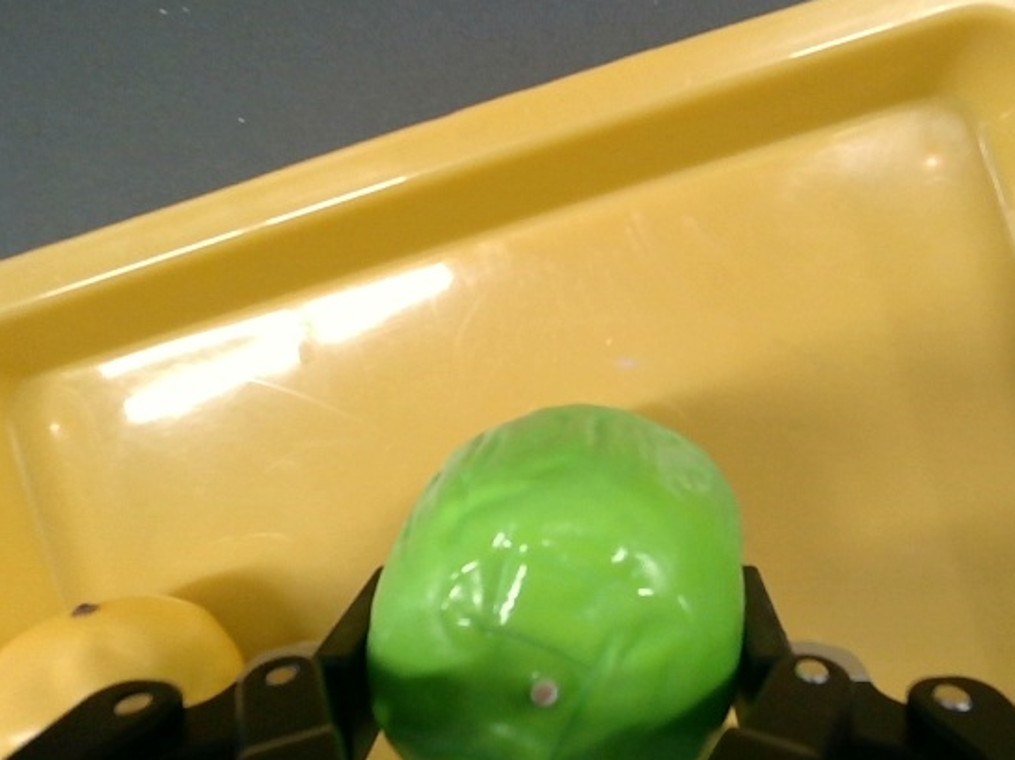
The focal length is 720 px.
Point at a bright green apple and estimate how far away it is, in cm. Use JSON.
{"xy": [554, 604], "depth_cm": 10.4}
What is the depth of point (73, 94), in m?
0.208
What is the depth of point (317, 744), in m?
0.091
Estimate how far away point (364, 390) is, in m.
0.201
